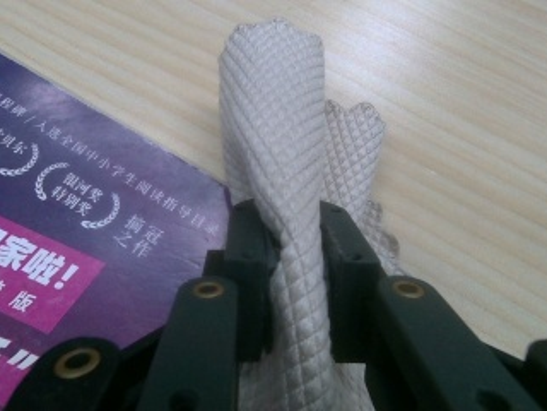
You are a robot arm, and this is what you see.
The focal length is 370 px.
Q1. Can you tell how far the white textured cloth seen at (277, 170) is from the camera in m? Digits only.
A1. 0.09

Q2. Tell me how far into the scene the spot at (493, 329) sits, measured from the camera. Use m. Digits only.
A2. 0.13

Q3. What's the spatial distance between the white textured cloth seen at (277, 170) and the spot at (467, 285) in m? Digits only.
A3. 0.09

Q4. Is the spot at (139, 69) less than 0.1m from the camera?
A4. no

